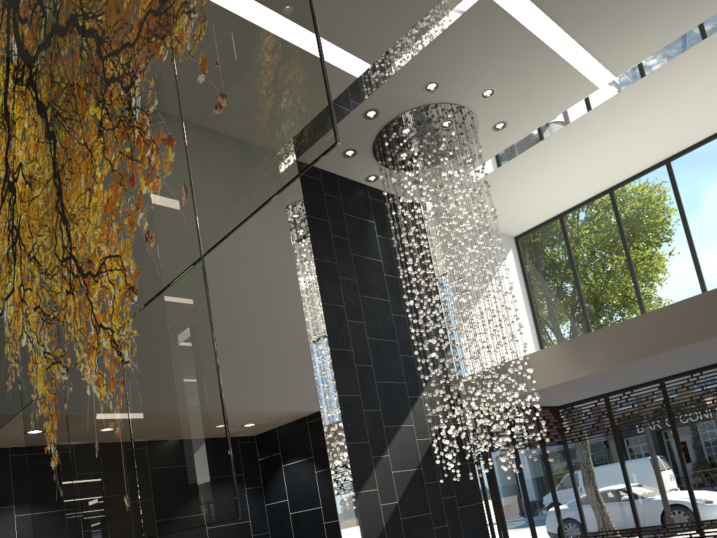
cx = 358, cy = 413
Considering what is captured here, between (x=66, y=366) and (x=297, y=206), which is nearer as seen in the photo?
(x=66, y=366)

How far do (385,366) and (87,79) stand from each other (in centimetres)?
592

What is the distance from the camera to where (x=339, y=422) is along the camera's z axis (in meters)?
6.78

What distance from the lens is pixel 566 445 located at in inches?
399

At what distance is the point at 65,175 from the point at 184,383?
3.30 ft

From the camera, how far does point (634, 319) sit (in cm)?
707

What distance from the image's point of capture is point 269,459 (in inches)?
288

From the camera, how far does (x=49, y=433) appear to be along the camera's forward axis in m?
2.04

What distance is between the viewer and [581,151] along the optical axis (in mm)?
8320

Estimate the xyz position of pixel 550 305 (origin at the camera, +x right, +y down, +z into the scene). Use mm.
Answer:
(3286, -1863, 10322)

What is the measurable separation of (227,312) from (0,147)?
3680mm

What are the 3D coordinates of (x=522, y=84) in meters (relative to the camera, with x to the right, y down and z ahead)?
(1.82, -3.66, 6.70)

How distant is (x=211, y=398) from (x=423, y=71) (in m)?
6.13

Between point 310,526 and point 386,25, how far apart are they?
16.6 feet

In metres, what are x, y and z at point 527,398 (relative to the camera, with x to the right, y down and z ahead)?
(1.86, -0.17, 6.63)

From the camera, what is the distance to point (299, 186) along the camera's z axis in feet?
23.8

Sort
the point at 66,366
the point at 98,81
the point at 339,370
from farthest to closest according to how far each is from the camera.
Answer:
the point at 339,370 → the point at 66,366 → the point at 98,81

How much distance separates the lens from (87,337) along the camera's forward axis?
5.85ft

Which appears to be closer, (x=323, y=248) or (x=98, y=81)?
(x=98, y=81)

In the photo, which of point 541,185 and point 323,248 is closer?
point 323,248

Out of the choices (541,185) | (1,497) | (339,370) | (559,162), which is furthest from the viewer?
(541,185)

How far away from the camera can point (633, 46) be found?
6.41m

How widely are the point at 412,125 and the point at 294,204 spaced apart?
1658 millimetres
